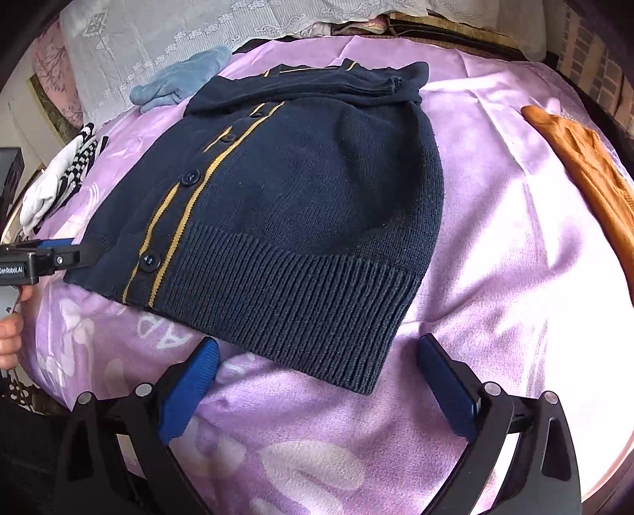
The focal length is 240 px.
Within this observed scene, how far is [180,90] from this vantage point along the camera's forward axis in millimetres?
339

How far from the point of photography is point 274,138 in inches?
6.86

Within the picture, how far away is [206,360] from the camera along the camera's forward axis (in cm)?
8.9

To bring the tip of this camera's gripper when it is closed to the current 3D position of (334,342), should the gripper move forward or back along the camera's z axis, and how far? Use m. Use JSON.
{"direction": "back", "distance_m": 0.038}

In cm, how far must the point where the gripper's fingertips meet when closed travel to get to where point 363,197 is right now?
8.5

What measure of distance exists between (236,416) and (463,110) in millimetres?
331

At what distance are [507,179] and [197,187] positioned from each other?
0.723ft

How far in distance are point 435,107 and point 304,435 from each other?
30.6 cm

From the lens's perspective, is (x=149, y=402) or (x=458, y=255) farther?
(x=458, y=255)

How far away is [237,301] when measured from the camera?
107 mm

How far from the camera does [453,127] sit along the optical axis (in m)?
0.180

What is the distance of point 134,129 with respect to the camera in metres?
0.311

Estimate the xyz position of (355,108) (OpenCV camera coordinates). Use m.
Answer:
(0.037, -0.160, 0.200)

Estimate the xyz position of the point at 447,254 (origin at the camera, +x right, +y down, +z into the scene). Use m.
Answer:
(0.068, -0.009, 0.115)

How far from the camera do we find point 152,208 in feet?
0.499

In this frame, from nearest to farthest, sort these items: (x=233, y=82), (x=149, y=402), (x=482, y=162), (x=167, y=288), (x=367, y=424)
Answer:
(x=149, y=402), (x=367, y=424), (x=167, y=288), (x=482, y=162), (x=233, y=82)

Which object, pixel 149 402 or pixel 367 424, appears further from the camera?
pixel 367 424

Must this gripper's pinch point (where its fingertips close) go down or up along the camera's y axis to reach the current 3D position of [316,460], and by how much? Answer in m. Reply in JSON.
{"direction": "down", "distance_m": 0.034}

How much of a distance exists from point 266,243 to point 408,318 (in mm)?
79

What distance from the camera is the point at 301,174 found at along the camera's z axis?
5.98 inches

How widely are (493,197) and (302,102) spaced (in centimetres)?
20.9

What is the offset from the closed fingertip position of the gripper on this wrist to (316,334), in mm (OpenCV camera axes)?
(-2, -11, -35)

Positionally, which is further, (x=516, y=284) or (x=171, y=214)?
(x=171, y=214)

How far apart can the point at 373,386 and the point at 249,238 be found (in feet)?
0.300

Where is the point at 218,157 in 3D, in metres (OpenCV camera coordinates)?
(-0.072, -0.081, 0.151)

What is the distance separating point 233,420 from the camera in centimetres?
8.2

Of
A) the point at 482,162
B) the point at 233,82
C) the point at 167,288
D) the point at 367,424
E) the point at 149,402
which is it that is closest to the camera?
the point at 149,402
